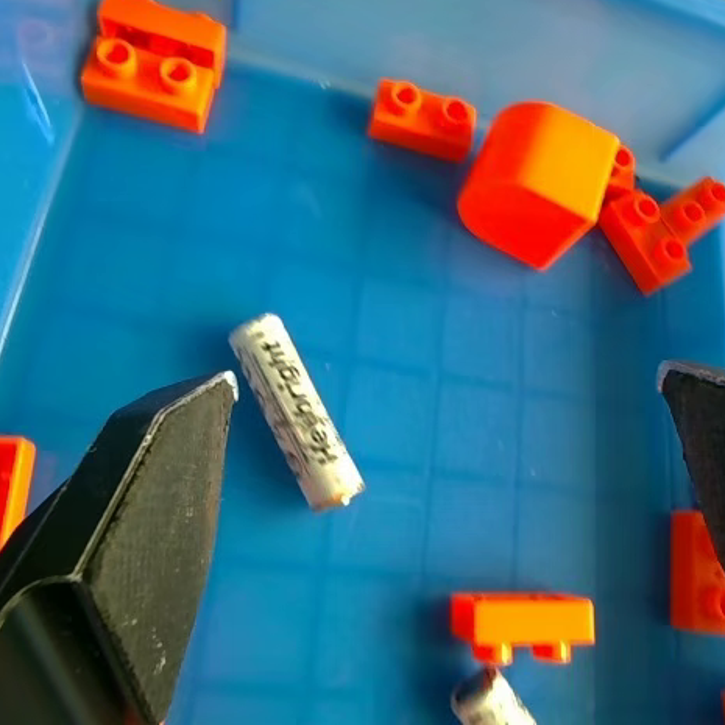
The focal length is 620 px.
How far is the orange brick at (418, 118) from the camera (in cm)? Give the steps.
True span ≈ 3.1 cm
Endpoints: (374, 105), (473, 135)
Span in pixels = √((473 - 374)² + (135 - 105)²) = 103 px
Depth = focal length × true span / span in pixels = 620 × 3.1 / 103 = 18.7 cm
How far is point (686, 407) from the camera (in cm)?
9.4
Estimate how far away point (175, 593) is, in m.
0.07
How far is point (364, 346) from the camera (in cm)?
17.1
